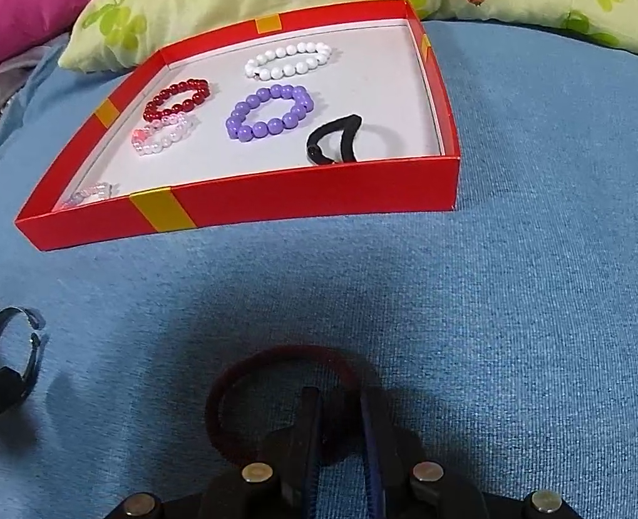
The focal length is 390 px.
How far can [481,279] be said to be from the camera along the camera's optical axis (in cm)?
14.0

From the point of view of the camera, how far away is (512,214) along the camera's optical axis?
0.515 ft

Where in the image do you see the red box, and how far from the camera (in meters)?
(268, 207), 0.173 meters

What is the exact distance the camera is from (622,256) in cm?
13.3

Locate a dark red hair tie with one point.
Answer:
[268, 357]

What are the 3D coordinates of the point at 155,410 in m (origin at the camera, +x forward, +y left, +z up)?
(0.133, 0.065, -0.057)

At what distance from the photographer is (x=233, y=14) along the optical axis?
35.5cm

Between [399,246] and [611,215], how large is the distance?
111 mm

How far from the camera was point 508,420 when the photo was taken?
0.347ft

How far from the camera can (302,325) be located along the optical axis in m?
0.143

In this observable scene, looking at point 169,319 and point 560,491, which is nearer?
point 560,491

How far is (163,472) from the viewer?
117 millimetres

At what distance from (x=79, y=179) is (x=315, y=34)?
0.242 metres

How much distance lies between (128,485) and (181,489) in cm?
2.6

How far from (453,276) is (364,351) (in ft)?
0.151

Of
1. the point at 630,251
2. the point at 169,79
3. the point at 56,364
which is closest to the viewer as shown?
the point at 630,251

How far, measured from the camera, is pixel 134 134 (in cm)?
25.5

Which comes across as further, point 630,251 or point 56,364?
point 56,364

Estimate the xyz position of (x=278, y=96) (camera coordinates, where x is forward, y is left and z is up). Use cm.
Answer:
(24.7, 2.9, 11.2)
